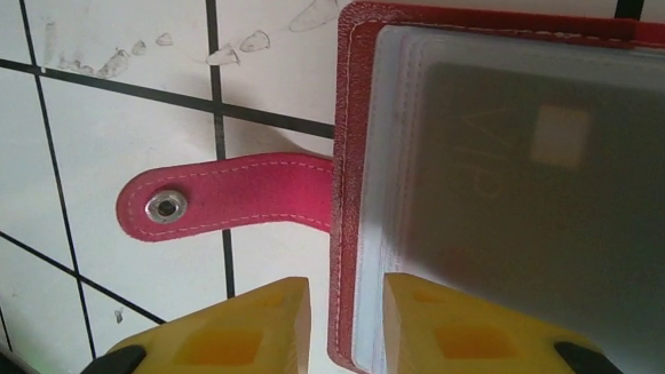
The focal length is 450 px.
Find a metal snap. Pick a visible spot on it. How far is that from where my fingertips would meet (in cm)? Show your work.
Where the fingertips would meet: pixel (346, 299), depth ≈ 9.3 cm
Metal snap: pixel (168, 207), depth ≈ 12.0 cm
Ahead = object depth − fingertip depth = 12.0 − 9.3 = 2.7 cm
Right of the fingertips ≈ -4.7 cm
Down from the fingertips ≈ -1.5 cm
Total distance = √(ahead² + right² + down²) = √(2.7² + (-4.7)² + (-1.5)²) = 5.6 cm
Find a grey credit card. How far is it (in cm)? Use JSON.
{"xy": [543, 162], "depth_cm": 8.2}
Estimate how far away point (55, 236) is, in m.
0.22
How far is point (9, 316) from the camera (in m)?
0.28
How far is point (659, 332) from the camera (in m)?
0.08
